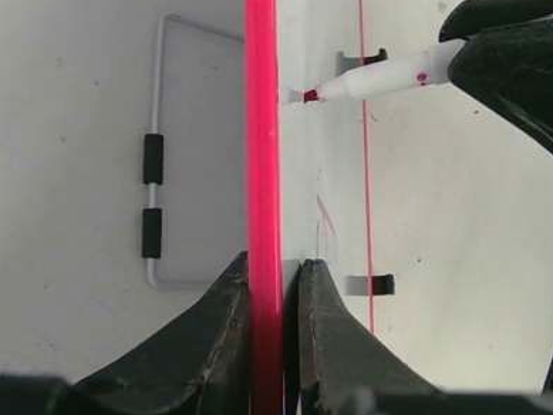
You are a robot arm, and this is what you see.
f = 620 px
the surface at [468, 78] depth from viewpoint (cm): 14.0
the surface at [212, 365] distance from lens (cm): 8.2
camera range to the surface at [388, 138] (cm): 46.1
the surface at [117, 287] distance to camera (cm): 31.5
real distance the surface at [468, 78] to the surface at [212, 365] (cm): 9.3
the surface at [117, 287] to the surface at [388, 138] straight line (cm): 23.9
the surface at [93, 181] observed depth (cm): 31.2
